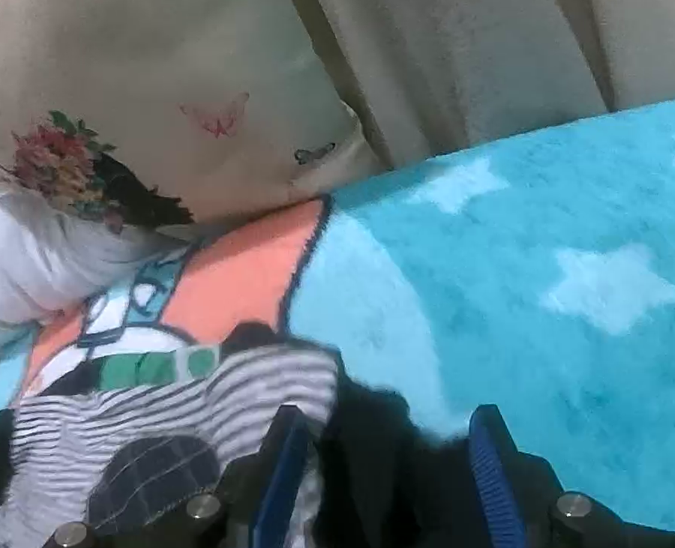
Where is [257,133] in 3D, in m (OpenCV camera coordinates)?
(-0.052, -0.089, 0.283)

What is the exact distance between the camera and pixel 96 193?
12.06 inches

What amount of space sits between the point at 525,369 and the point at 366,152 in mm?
216

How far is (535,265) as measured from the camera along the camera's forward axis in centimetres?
19.8

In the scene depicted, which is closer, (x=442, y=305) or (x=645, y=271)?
(x=645, y=271)

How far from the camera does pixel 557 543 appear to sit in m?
0.063

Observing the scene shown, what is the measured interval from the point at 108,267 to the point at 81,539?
387 millimetres

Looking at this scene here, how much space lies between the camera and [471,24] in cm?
24.5

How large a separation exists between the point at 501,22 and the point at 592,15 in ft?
0.198

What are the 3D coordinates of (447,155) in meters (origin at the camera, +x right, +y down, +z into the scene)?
(0.071, -0.079, 0.292)

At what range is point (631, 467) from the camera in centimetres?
11.7

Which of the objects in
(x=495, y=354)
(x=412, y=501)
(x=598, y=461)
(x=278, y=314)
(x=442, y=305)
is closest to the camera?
(x=598, y=461)

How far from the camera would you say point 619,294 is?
164 millimetres

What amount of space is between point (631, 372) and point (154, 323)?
0.316 metres

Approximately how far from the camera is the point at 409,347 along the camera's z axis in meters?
0.205

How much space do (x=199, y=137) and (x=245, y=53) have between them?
0.063 m

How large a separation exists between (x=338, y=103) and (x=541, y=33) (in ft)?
0.455

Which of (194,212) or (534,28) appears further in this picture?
(194,212)

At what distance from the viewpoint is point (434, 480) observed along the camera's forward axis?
15.4cm

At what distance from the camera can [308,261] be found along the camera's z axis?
0.283 metres

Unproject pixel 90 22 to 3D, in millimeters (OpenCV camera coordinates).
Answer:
(-137, -136, 196)

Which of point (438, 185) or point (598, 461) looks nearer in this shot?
point (598, 461)

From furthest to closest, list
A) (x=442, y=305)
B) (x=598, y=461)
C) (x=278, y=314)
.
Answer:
1. (x=278, y=314)
2. (x=442, y=305)
3. (x=598, y=461)
